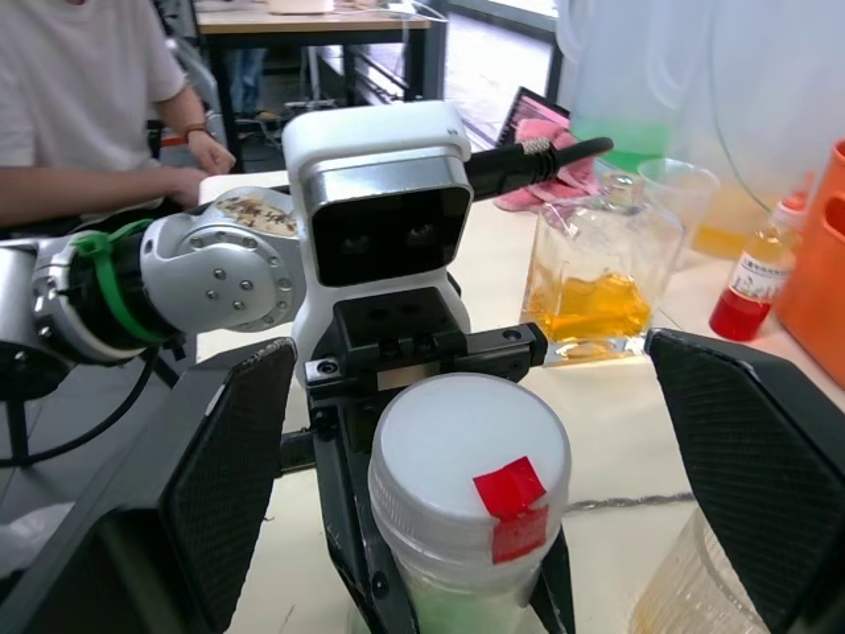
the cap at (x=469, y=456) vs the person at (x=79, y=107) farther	person
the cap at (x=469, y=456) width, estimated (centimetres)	3.9
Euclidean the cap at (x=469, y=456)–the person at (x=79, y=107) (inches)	41.0
